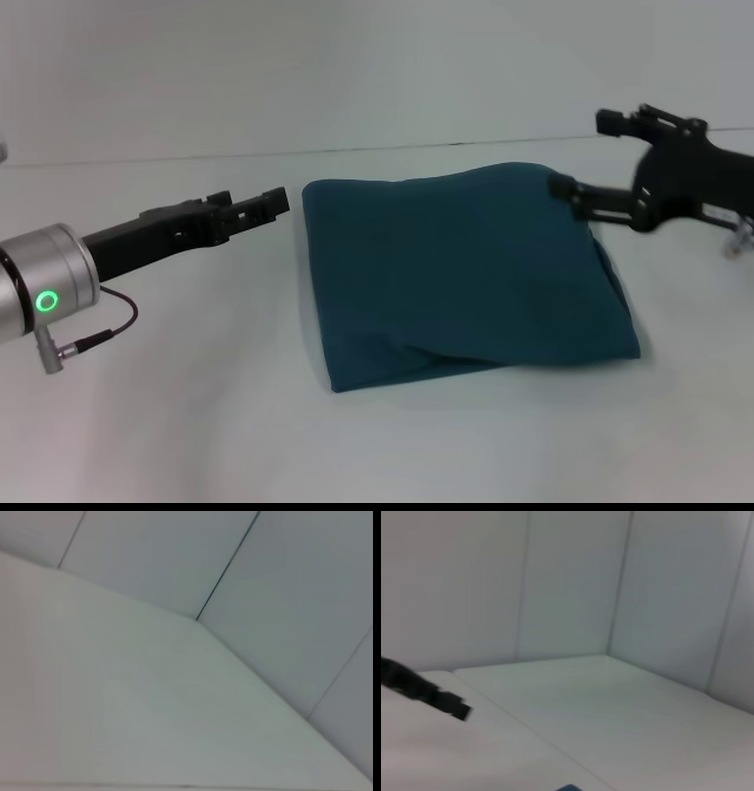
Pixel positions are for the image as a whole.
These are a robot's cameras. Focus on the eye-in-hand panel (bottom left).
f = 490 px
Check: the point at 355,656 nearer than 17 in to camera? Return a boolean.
False

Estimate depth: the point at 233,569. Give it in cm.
Estimated at 118.0 cm.

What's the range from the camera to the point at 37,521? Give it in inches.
The point at 37,521 sits about 35.2 in away.

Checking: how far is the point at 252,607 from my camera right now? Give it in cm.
112.2 cm from the camera.

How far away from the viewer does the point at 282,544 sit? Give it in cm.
Close to 109.2 cm.

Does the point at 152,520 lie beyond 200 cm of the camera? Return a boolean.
False

